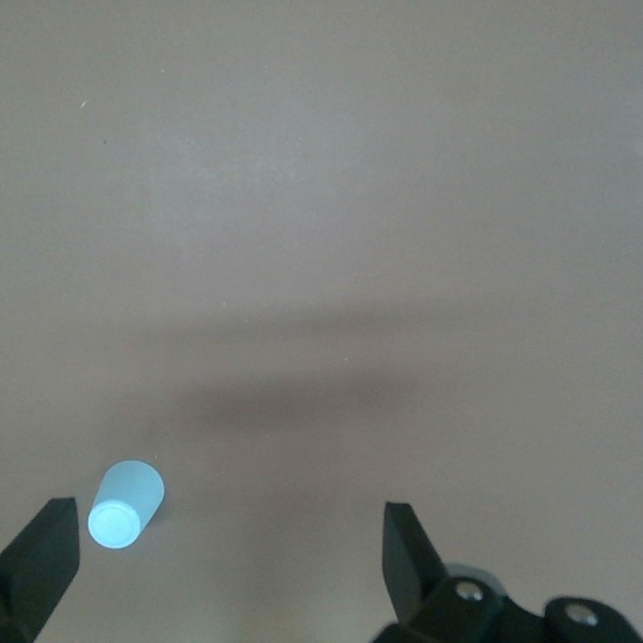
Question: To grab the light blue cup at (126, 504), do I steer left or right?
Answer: left

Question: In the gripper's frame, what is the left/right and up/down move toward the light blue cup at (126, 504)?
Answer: left by 5.4 inches / down by 6.9 inches

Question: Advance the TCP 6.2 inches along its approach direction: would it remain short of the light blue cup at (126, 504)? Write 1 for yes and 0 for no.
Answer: 1

